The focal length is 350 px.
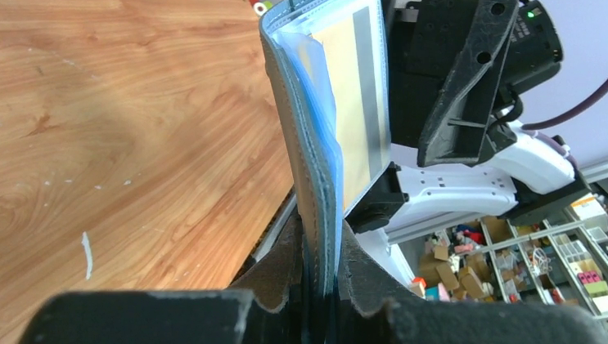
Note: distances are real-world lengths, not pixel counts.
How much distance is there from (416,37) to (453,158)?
0.283 feet

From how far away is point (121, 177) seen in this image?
304 mm

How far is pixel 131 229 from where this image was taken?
0.292 metres

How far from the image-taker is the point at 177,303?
0.034m

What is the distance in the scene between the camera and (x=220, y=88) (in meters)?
0.483

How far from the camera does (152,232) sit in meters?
0.308

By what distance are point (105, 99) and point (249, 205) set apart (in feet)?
0.627

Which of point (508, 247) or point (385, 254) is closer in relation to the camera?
point (385, 254)

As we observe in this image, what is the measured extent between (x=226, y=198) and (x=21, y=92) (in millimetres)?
202

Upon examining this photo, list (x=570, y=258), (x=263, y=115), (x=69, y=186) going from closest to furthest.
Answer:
1. (x=69, y=186)
2. (x=263, y=115)
3. (x=570, y=258)

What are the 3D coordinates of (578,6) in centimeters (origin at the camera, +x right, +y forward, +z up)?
(45.8, 56.8, 27.8)

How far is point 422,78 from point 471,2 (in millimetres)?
54

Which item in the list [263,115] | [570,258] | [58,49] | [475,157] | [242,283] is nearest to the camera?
[242,283]

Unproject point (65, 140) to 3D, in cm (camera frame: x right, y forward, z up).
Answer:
(-17.9, 27.5, 2.3)

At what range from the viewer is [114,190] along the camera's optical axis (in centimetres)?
29.4

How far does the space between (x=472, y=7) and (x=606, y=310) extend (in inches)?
179.13

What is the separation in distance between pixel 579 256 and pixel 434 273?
1.783 m

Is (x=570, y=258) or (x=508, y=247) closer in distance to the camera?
(x=570, y=258)

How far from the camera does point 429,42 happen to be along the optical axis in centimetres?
23.5

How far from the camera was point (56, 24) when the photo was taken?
30.8 centimetres

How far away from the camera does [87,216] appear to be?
26.6cm

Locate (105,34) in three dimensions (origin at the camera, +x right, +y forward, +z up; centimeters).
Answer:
(-18.8, 35.0, 13.1)
